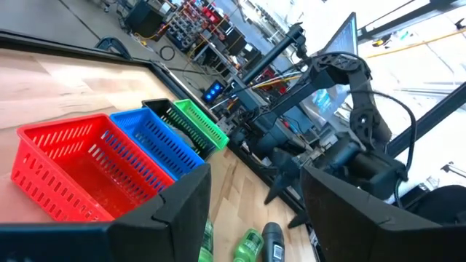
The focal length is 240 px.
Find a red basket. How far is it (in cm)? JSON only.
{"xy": [84, 172], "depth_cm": 30.4}
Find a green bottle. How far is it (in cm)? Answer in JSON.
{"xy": [251, 243], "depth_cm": 42.6}
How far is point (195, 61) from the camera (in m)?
4.32
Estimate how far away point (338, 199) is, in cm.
7.4
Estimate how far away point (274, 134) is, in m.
1.12
